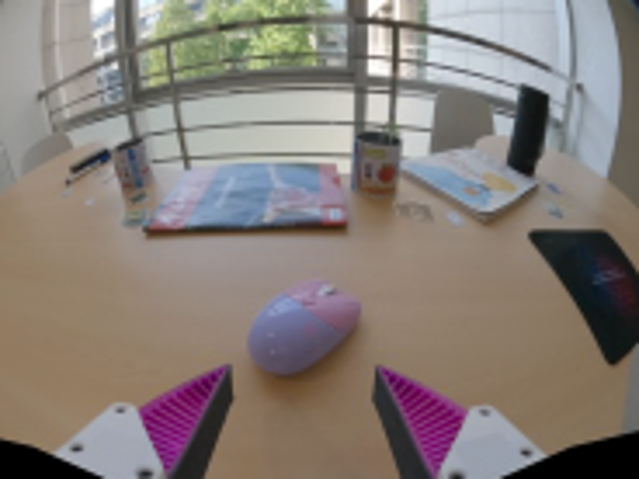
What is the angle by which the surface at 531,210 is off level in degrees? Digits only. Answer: 0
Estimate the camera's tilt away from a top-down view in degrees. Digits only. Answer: 53
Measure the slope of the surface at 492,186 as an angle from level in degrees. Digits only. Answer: 0
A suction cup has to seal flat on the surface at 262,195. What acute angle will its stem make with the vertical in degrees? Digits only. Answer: 3
